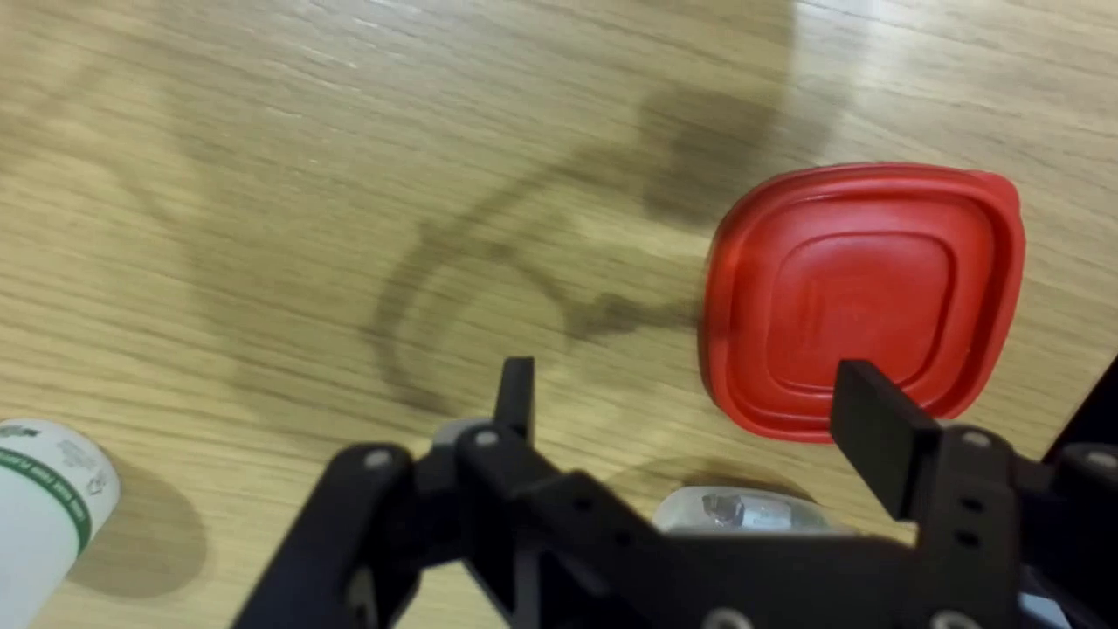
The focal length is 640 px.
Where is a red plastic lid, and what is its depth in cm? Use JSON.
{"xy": [865, 298], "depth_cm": 24.6}
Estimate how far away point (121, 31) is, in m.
0.215
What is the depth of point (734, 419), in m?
0.265
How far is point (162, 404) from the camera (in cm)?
27.9
